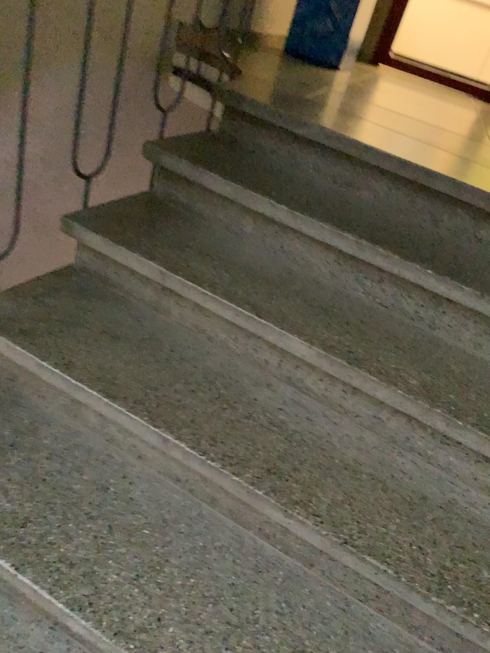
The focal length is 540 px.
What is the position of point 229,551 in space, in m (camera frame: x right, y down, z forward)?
(-0.03, 0.47, 1.10)

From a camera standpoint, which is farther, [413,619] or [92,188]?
[92,188]

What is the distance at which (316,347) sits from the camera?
1.22m

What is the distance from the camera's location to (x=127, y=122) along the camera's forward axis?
2.29 metres

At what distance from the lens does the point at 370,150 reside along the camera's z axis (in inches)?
62.6

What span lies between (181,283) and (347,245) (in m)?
0.45

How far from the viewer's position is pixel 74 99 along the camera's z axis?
5.72 feet

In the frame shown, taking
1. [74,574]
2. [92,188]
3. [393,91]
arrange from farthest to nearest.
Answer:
[393,91] → [92,188] → [74,574]

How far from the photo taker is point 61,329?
4.23 feet

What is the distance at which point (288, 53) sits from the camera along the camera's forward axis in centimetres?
326

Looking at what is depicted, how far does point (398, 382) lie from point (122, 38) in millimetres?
1630

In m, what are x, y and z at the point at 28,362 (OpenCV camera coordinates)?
(-0.47, 0.09, 1.19)

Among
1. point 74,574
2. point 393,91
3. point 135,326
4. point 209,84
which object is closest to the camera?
point 74,574

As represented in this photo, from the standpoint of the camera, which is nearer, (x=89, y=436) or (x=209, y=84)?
(x=89, y=436)

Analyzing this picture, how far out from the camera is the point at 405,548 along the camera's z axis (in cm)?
102

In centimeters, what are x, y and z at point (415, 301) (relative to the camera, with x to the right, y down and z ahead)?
(46, -5, 144)

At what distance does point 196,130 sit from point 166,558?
5.62ft

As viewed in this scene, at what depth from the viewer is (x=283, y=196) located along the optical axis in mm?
1574

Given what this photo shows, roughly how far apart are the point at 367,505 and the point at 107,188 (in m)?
1.79

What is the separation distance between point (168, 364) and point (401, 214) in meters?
0.83

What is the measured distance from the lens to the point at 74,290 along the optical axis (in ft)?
4.78

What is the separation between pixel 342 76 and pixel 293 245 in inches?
71.2
